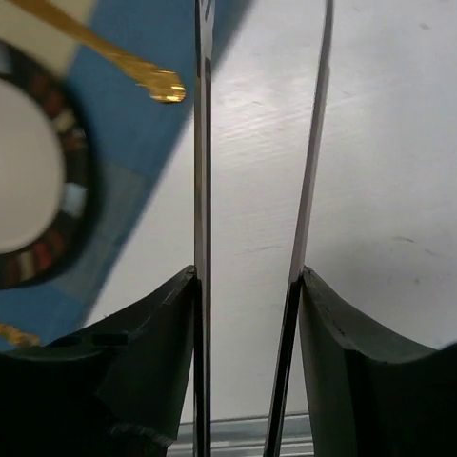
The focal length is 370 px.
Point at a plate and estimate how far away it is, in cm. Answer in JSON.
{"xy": [24, 151], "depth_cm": 33.2}
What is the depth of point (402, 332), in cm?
31.6
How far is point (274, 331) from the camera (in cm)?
33.4
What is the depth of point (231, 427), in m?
0.36
